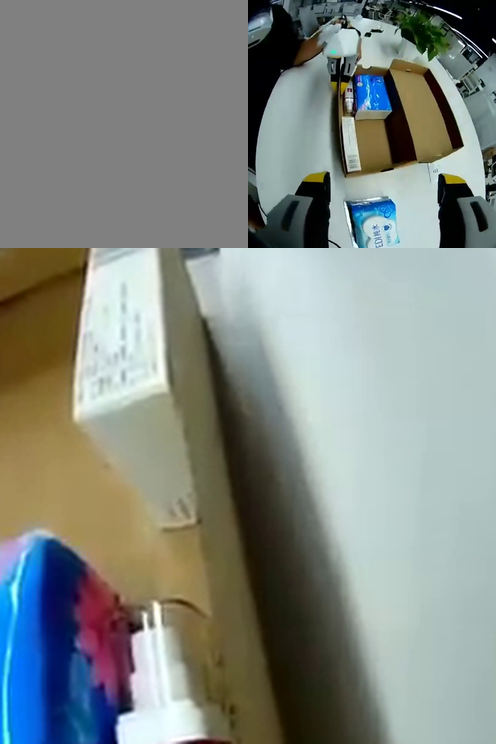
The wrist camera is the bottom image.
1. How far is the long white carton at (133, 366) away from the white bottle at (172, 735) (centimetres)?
9.8
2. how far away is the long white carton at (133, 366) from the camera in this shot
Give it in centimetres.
13.8
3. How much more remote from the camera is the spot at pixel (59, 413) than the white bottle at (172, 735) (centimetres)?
12.0
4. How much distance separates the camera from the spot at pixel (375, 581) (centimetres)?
16.2
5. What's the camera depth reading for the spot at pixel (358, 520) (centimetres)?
17.5
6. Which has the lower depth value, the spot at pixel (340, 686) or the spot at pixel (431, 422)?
spot at pixel (340, 686)
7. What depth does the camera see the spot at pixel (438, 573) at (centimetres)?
15.9
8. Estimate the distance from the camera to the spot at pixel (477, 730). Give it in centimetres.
12.9
